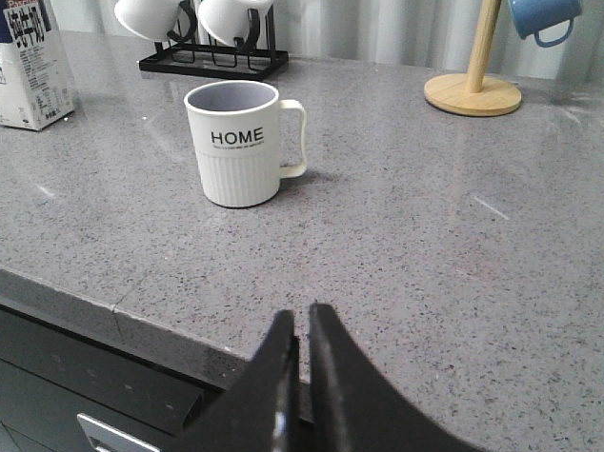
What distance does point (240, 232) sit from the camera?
389mm

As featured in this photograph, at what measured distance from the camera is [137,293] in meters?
0.332

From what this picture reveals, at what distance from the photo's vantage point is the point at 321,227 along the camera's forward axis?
0.390 meters

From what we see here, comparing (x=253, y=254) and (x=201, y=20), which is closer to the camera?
(x=253, y=254)

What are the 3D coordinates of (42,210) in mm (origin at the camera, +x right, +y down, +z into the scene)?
(-239, -14, 435)

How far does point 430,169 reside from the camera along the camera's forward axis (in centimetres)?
46.5

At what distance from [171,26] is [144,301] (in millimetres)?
562

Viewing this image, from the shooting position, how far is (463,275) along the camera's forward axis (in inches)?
13.18

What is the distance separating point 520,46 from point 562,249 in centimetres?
43.5

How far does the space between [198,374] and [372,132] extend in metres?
0.347

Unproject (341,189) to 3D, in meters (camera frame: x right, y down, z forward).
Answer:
(0.038, -0.034, 0.441)

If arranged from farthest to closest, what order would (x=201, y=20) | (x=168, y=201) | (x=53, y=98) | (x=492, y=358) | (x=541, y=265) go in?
(x=201, y=20)
(x=53, y=98)
(x=168, y=201)
(x=541, y=265)
(x=492, y=358)

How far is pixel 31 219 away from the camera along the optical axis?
16.64 inches

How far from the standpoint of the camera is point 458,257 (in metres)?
0.351

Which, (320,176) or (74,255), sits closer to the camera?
(74,255)

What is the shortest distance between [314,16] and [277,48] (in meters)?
0.090

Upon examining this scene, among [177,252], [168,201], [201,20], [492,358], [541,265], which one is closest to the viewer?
[492,358]

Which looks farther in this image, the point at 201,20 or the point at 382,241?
the point at 201,20

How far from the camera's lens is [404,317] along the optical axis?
0.303 metres

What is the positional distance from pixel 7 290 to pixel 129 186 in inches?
5.51

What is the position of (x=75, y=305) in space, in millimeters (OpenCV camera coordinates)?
(-163, 58, 343)

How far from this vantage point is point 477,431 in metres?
0.238

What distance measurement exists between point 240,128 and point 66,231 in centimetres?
17.8
